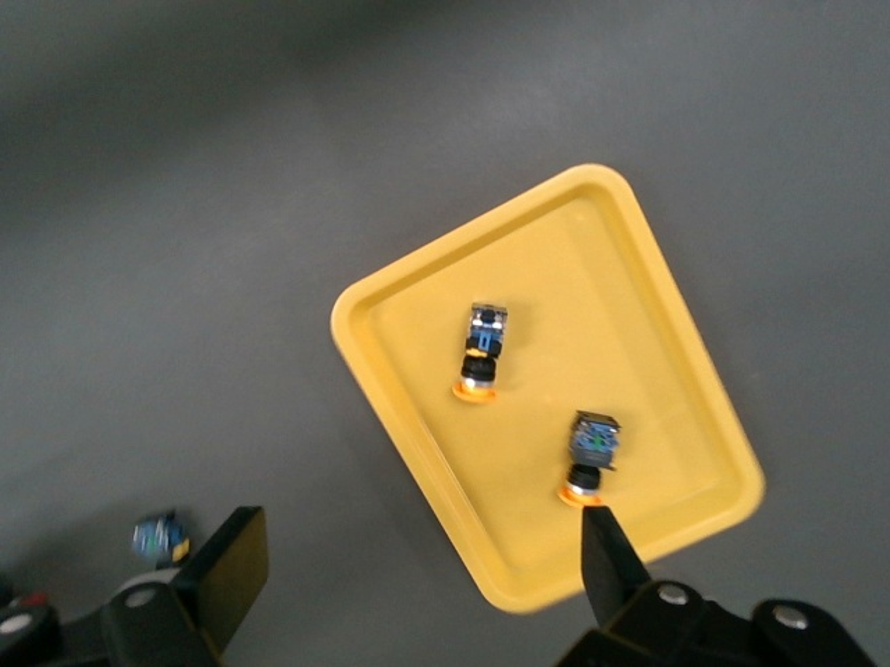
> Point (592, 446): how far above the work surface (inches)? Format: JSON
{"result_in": 1.3}
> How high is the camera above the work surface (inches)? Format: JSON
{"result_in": 18.2}
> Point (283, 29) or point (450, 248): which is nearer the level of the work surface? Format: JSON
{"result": "point (283, 29)"}
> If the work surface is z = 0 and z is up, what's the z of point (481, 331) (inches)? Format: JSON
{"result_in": 1.5}
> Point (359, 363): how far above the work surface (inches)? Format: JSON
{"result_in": 1.2}
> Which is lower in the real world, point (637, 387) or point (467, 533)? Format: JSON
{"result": "point (637, 387)"}
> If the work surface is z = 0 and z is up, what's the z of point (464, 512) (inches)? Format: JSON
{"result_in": 0.6}
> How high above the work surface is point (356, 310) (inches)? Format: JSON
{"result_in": 0.9}
